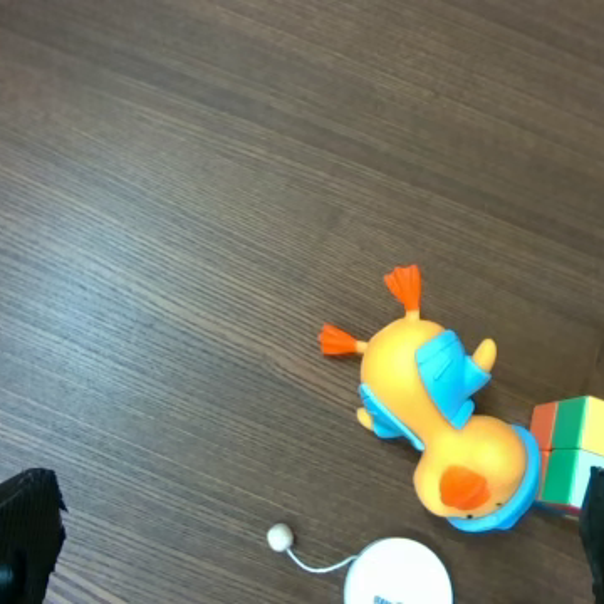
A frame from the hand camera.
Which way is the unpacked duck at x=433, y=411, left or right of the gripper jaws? right
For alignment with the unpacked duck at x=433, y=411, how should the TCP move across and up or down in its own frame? right by 48mm; down by 74mm
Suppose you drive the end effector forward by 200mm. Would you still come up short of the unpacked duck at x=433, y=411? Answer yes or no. no
